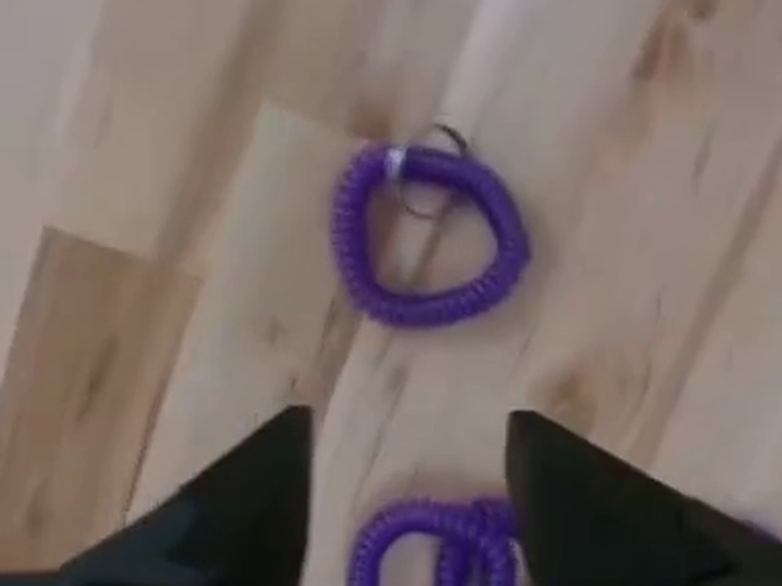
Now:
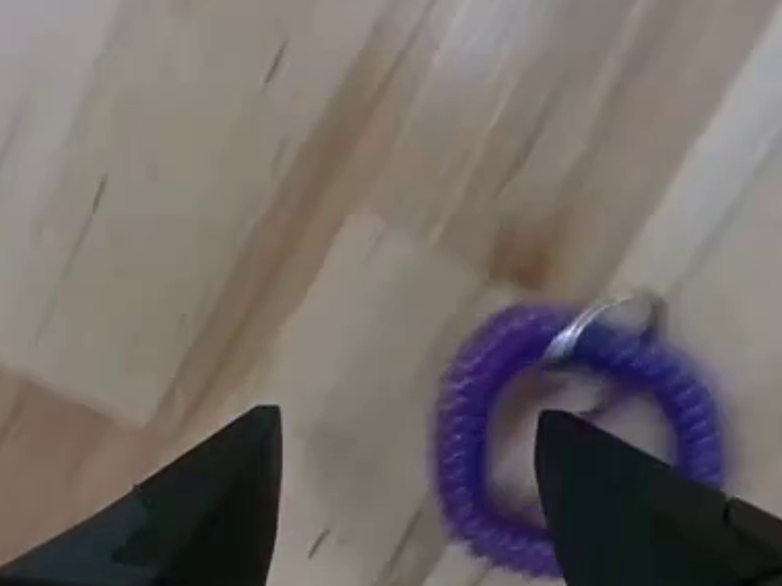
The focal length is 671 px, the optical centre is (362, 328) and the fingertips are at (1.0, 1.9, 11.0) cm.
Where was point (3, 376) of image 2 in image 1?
[59, 237]
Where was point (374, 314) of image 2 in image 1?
[285, 169]
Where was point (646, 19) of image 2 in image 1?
out of view
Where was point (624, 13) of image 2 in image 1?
out of view
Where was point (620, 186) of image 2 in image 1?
[428, 63]
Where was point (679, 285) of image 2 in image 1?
[478, 125]
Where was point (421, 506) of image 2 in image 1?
[338, 299]
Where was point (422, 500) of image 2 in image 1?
[337, 294]
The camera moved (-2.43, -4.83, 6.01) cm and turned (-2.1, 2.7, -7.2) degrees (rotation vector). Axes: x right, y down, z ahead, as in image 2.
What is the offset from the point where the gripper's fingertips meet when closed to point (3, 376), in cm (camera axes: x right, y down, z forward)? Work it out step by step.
In image 1: (59, 237)
Lens distortion: small
Without the rotation = (59, 237) rotated by (2.1, -2.7, 7.2) degrees = (34, 169)
Parallax in y = 169 - 376 = -207 px
Pixels from centre = 169 - 328 = -159 px
Depth = (focal length * move down - pixels from centre * move ahead) / parallax = (671 * (-4.83) - (-159) * 6.01) / (-207) = (-3240.93 - (-955.59)) / (-207) = -2285.34 / (-207) = 11.0 cm
Right of the camera = (x - centre x) * depth / focal length = (3 - 362) * 11.0 / 671 = -5.9 cm
Down from the camera = (y - centre y) * depth / focal length = (376 - 328) * 11.0 / 671 = 0.8 cm
From the fingertips = (right, down, depth) - fingertips = (-5.9, 0.8, 11.0) - (1.0, 1.9, 11.0) = (-6.9, -1.1, 0.0) cm
Between the fingers? no
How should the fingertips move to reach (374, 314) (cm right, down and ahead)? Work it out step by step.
In image 1: (285, 169)
Lens distortion: small
Without the rotation = (285, 169) rotated by (2.1, -2.7, 7.2) degrees = (274, 131)
Parallax in y = 131 - 314 = -183 px
Pixels from centre = 131 - 328 = -197 px
Depth = (focal length * move down - pixels from centre * move ahead) / parallax = (671 * (-4.83) - (-197) * 6.01) / (-183) = (-3240.93 - (-1183.97)) / (-183) = -2056.96 / (-183) = 11.2 cm
Right of the camera = (x - centre x) * depth / focal length = (374 - 362) * 11.2 / 671 = 0.2 cm
Down from the camera = (y - centre y) * depth / focal length = (314 - 328) * 11.2 / 671 = -0.2 cm
From the fingertips = (right, down, depth) - fingertips = (0.2, -0.2, 11.2) - (1.0, 1.9, 11.0) = (-0.8, -2.1, 0.2) cm
Between the fingers? no
